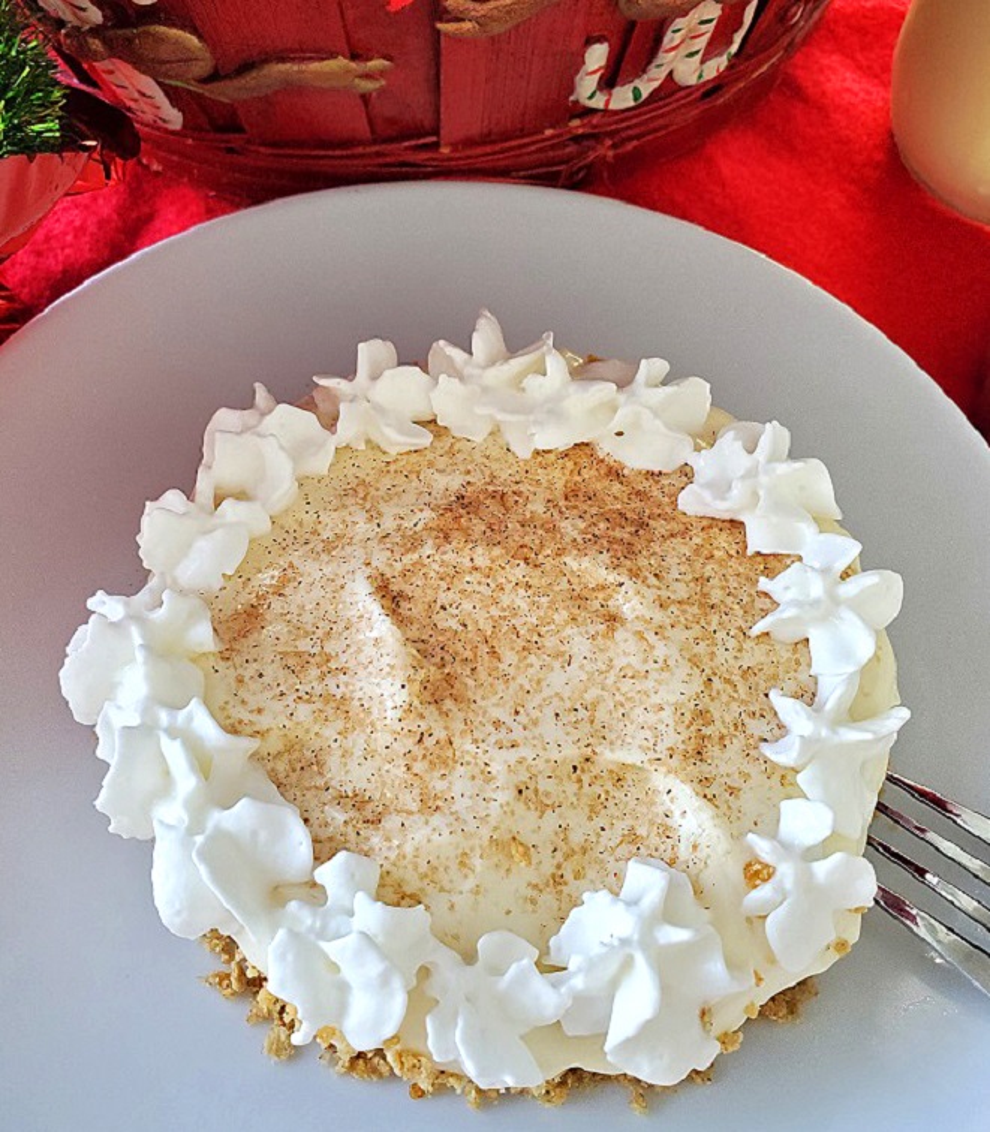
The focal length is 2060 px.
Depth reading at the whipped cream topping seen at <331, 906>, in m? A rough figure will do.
0.31 m
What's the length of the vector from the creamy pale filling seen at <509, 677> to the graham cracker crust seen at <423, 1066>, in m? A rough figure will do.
0.06 m
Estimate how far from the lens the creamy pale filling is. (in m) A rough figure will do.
0.33 m
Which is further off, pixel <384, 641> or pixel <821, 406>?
Pixel <821, 406>
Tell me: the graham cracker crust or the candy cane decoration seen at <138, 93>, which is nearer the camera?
The graham cracker crust
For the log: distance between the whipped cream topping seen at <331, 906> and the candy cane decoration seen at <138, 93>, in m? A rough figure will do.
0.16 m
